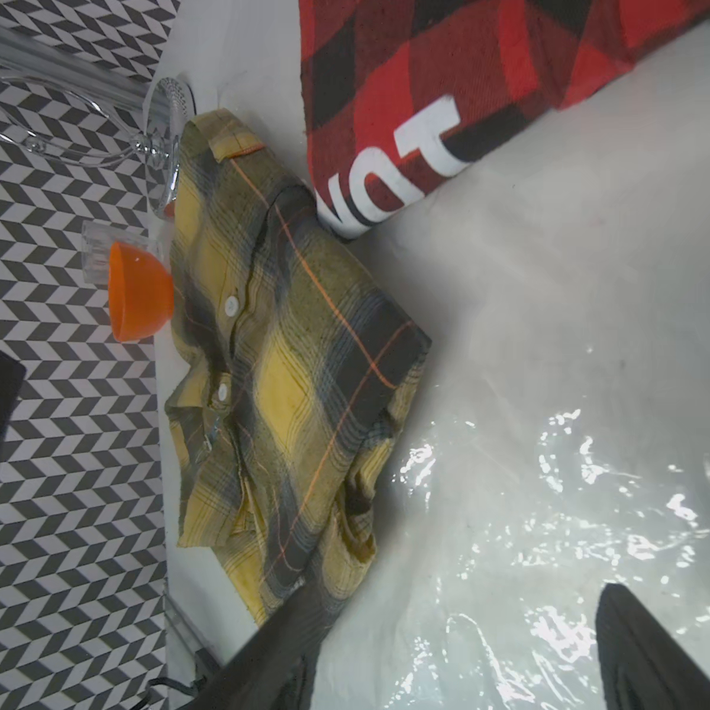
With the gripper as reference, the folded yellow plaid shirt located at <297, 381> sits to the left.
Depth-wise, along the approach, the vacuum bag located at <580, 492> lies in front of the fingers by 4 centimeters.
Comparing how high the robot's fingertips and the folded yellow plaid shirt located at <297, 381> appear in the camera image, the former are lower.
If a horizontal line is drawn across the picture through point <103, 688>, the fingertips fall above it.
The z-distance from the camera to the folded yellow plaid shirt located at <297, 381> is 20 centimeters.
